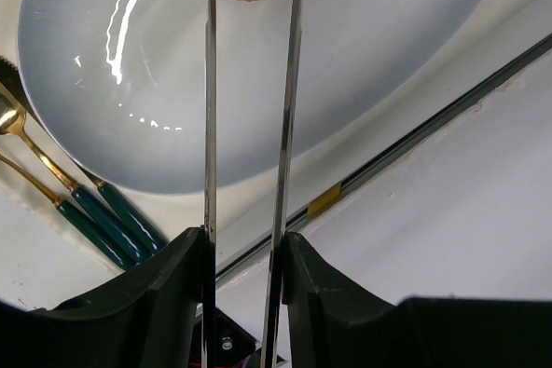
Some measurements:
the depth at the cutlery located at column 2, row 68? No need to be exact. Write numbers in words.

twenty-three centimetres

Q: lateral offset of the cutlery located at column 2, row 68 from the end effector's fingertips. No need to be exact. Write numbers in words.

left by sixteen centimetres

